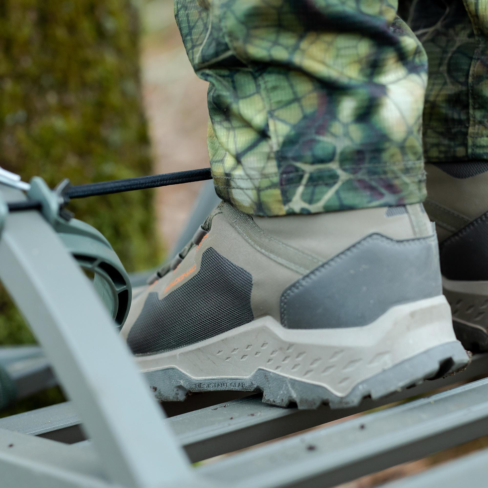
Give an estimate of the overall length of the grey plastic clamp at x=86, y=249.
Options: 8.0 inches | 4.1 inches

4.1 inches

Give the depth of the hunting boot at x=299, y=307 relative to the camera.
Options: 20.5 inches | 96.8 inches | 44.5 inches | 9.4 inches

20.5 inches

Set the gripper width for the hunting boot at x=299, y=307: how wide is it?
Options: 5.0 inches | 2.6 inches

5.0 inches

From this photo, how wide is the elastic cord at x=139, y=182?

0.3 inches

